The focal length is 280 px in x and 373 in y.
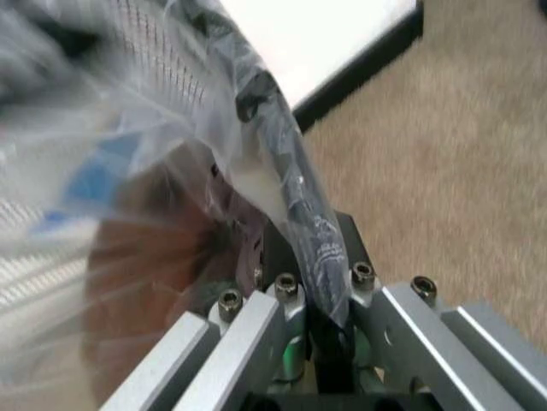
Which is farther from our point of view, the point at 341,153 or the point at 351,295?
the point at 341,153

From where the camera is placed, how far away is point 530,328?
0.283 m

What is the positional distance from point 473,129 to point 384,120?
0.128m

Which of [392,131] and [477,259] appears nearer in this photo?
[477,259]

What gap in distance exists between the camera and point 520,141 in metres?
0.372

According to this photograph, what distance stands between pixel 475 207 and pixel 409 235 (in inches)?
3.30

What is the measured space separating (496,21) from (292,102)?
36.8 cm

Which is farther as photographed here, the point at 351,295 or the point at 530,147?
the point at 530,147

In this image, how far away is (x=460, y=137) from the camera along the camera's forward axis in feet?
1.345

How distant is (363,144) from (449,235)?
6.85 inches

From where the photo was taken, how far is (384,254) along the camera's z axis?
38.4 centimetres

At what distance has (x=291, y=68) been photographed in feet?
1.474

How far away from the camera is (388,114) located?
476 mm

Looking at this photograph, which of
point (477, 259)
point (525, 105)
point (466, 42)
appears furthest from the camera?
point (466, 42)

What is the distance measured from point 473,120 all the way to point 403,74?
0.135 m

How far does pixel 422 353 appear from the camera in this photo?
67 mm

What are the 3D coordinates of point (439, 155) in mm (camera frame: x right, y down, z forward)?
(253, -60, 411)

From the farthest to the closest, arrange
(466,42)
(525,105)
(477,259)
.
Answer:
(466,42), (525,105), (477,259)

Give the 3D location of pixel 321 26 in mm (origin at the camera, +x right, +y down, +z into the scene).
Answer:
(81, -214, 434)

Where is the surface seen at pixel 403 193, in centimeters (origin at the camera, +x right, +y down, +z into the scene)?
(19.8, -1.7, 41.0)

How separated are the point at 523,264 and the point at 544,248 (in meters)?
0.025

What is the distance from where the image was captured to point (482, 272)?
0.322 m

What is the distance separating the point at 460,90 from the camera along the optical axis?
0.444 meters
